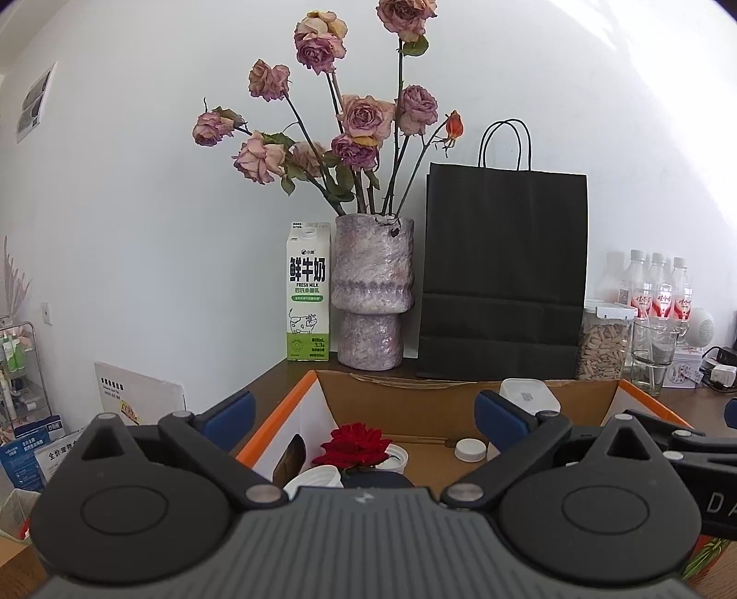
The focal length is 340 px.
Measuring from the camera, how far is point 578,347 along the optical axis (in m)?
0.48

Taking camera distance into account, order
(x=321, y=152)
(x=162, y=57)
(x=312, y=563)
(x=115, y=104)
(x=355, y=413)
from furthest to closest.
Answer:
(x=115, y=104) > (x=162, y=57) > (x=321, y=152) > (x=355, y=413) > (x=312, y=563)

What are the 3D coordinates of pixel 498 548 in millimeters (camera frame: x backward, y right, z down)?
(-43, 21, 39)

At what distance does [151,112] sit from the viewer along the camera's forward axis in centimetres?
68.8

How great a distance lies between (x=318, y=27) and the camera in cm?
36.1

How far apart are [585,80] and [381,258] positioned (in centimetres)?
57.9

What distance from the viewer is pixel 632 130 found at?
0.47 metres

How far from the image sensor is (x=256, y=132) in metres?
0.42

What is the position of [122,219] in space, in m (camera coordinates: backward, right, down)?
(-0.753, -0.670, -0.246)

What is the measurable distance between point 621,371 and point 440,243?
38.3 centimetres

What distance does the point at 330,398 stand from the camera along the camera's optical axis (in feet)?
1.08

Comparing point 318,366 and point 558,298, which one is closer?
point 558,298

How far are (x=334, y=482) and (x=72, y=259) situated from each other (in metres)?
1.20

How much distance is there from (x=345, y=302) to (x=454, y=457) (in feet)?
0.97

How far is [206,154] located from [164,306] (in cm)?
38.4

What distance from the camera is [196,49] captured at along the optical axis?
63.4cm

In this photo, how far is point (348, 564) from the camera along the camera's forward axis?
0.136 ft

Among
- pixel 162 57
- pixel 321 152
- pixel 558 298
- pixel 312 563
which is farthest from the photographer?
pixel 162 57

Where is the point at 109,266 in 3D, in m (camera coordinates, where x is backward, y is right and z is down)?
(-0.788, -0.740, -0.121)

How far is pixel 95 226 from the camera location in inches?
30.96

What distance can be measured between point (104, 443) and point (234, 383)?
71.9cm

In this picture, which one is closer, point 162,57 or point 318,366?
point 318,366

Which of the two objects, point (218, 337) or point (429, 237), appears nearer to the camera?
point (429, 237)
